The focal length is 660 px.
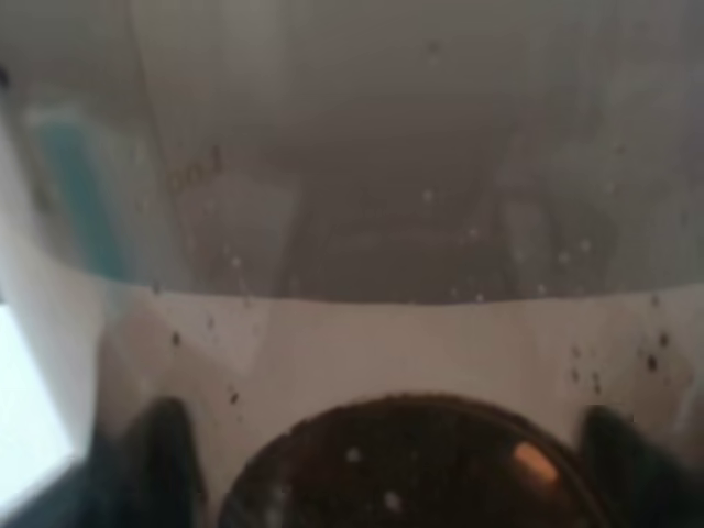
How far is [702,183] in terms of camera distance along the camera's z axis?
0.996ft

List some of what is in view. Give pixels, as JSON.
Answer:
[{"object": "bottle", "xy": [352, 220]}]
